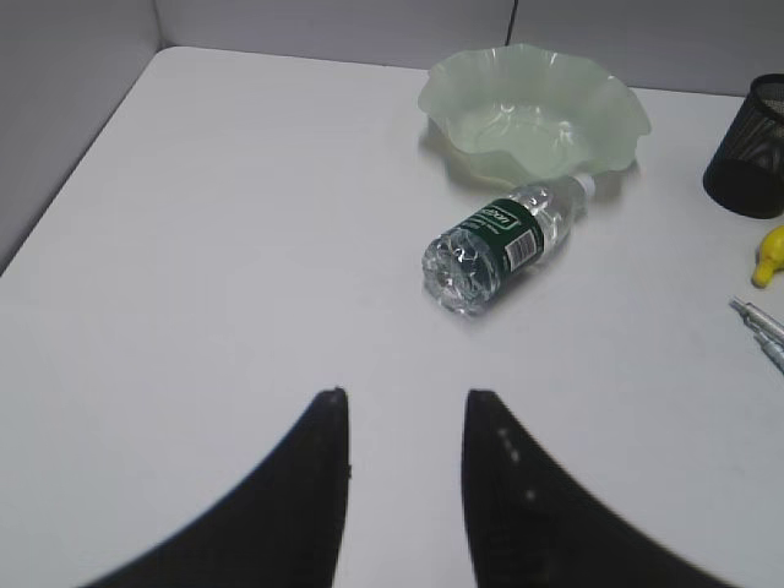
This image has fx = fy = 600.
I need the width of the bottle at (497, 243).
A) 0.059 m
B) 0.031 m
A)
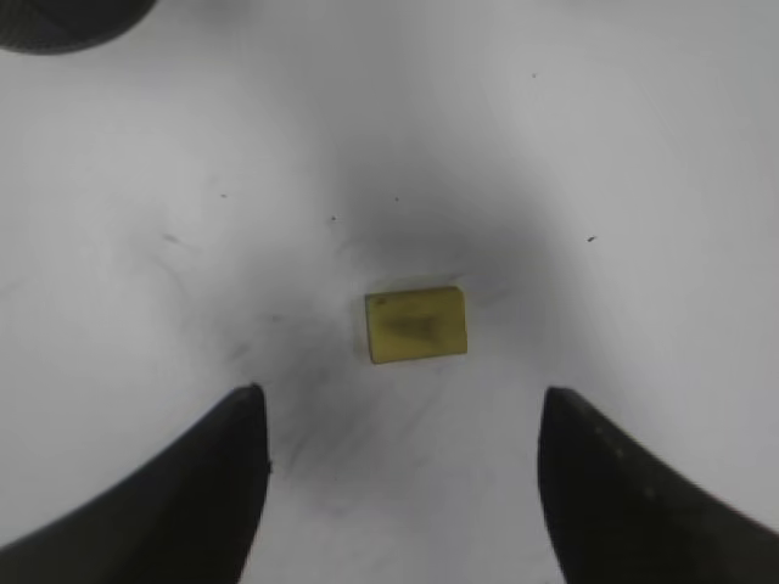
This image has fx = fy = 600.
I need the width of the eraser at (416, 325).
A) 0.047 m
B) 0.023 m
B)
